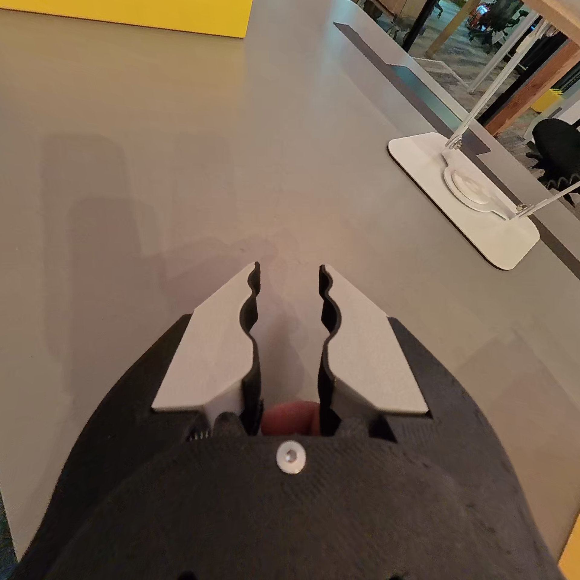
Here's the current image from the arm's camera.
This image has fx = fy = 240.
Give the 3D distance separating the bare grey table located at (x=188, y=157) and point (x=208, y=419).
The distance is about 220 mm.
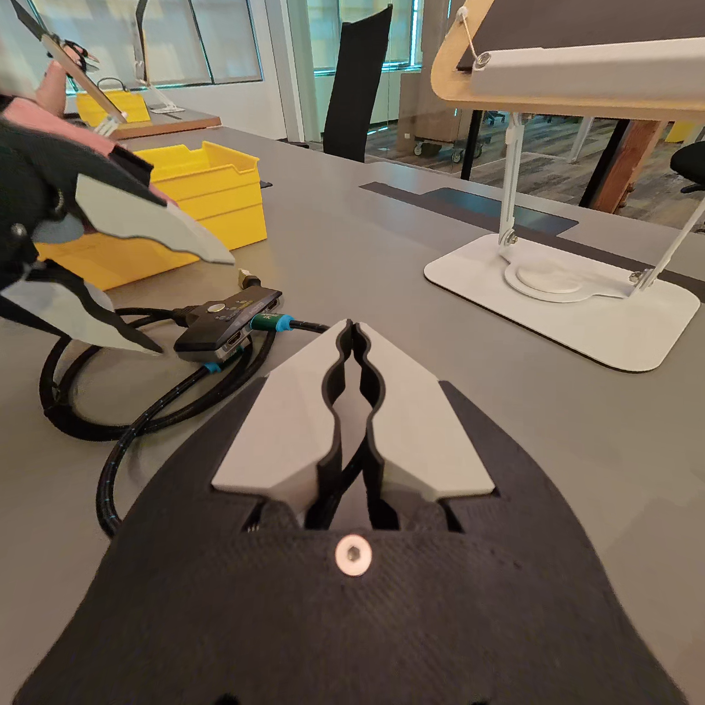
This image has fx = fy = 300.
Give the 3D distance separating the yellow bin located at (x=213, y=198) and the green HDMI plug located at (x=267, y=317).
The distance is about 234 mm.
